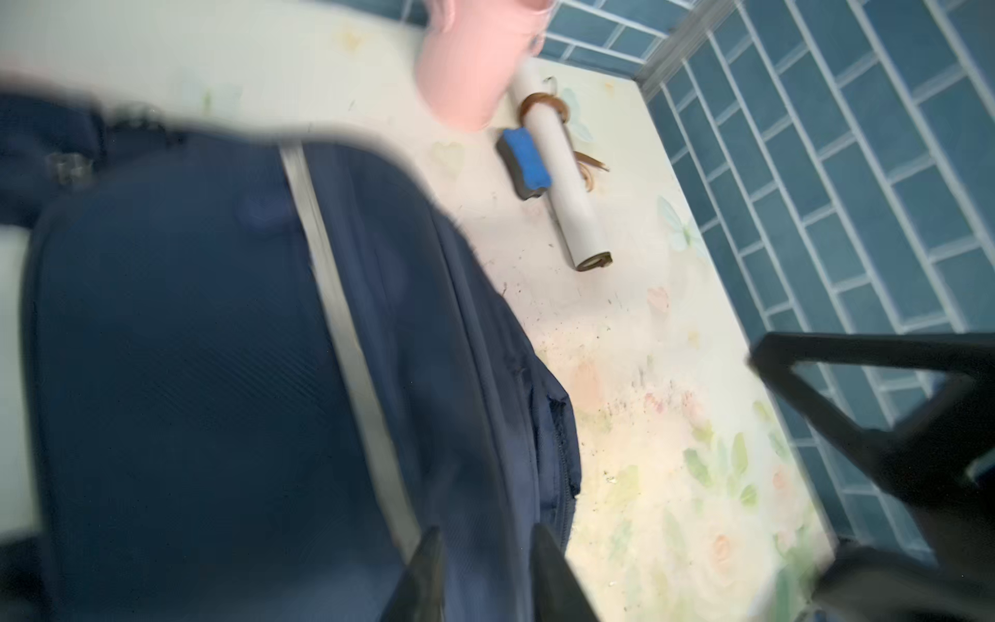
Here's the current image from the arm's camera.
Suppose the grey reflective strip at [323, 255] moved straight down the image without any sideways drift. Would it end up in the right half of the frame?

no

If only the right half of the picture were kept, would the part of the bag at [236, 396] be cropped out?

yes

